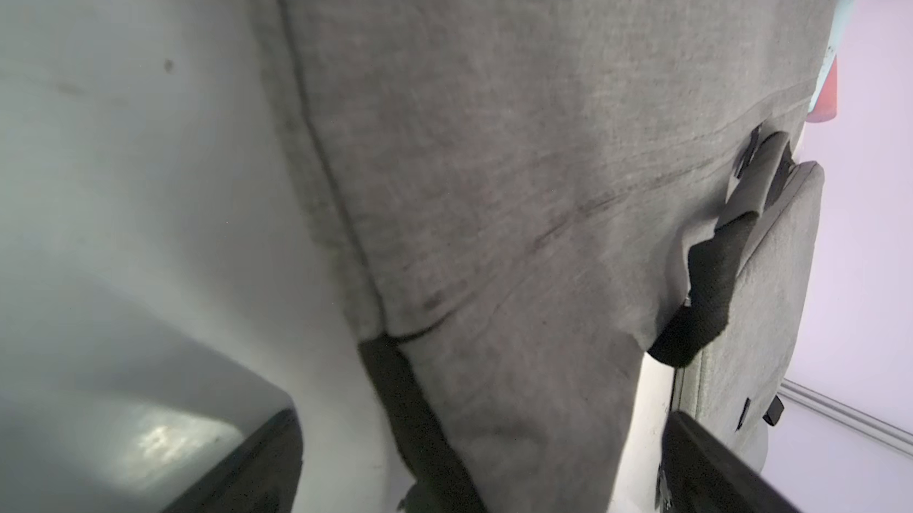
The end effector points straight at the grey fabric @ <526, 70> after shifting eight millimetres right and eighty millimetres up.
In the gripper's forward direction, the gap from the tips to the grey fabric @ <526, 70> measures twenty-six millimetres.
